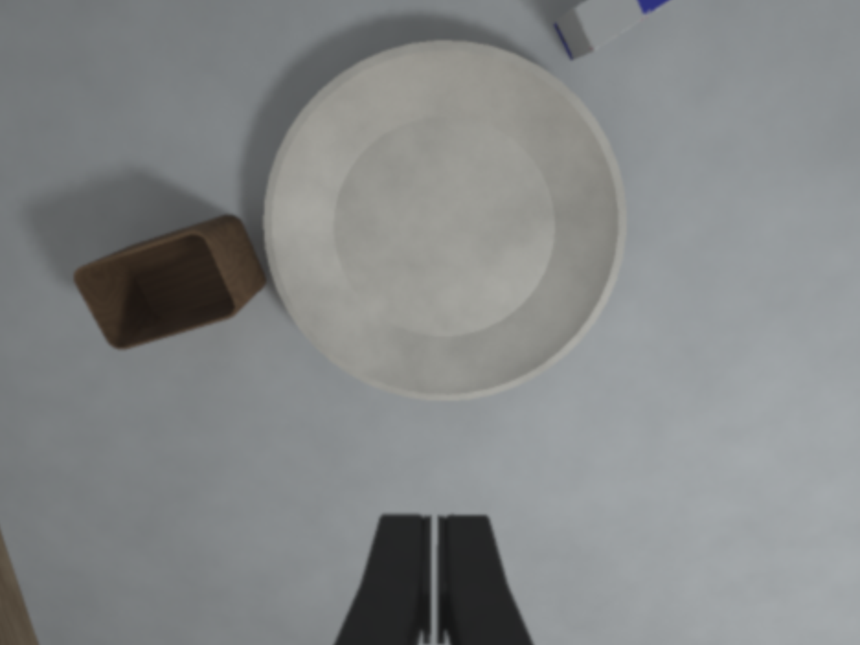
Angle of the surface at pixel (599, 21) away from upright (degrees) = 90
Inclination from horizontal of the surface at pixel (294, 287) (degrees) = 37
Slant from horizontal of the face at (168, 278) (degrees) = 0
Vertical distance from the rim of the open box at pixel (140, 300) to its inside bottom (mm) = 48
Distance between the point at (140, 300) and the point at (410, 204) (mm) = 174
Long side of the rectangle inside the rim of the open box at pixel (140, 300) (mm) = 75
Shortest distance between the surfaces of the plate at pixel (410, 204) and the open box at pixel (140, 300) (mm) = 12
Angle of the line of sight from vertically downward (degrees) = 21
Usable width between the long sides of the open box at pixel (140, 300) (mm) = 46
